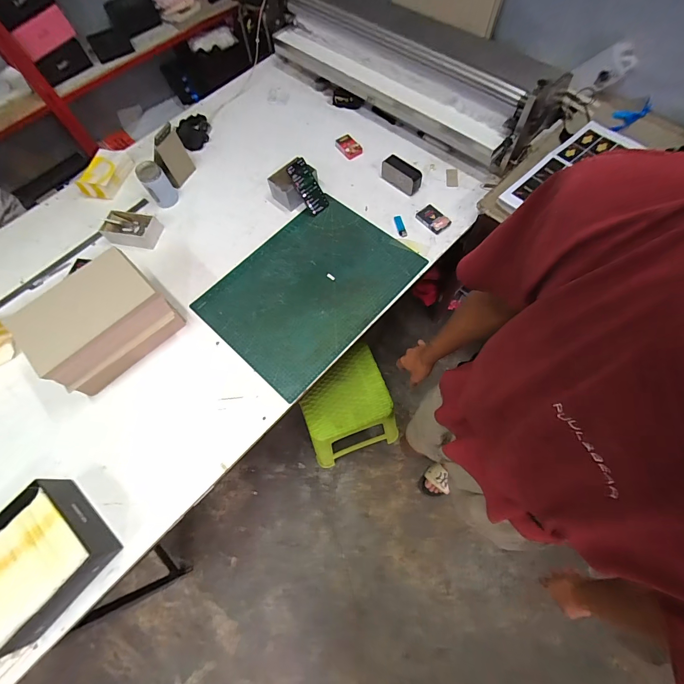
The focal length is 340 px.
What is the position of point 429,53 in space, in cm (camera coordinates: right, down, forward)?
(29.0, -95.7, 111.4)

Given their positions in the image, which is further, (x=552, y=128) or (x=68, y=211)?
(x=68, y=211)

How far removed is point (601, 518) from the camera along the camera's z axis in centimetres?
29.2

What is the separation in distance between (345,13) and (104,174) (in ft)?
4.08

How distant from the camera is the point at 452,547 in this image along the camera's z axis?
53.99 inches

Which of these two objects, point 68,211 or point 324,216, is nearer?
point 324,216

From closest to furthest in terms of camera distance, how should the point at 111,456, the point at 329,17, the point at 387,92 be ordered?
the point at 111,456 → the point at 387,92 → the point at 329,17

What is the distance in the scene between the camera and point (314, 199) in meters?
1.18

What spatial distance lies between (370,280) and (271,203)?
0.54 meters

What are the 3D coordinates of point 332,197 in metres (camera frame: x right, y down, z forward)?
(-0.034, -0.524, 1.219)

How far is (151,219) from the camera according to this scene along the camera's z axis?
47.30 inches

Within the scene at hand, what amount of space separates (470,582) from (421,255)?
1.28m

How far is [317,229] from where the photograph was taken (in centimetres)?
115.3

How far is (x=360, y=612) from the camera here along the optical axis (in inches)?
50.92

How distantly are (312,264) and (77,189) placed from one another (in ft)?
3.39

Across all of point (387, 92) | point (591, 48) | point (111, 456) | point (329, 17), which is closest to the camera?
point (111, 456)

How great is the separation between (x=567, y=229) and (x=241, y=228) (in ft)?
3.66

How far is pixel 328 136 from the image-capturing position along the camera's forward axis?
1375mm

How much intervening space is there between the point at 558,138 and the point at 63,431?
67.62 inches

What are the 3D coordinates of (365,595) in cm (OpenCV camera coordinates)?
(9.2, 98.7, 131.0)

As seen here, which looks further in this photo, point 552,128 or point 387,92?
point 387,92

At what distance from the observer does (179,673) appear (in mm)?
1242

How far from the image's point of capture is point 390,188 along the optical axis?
1210mm
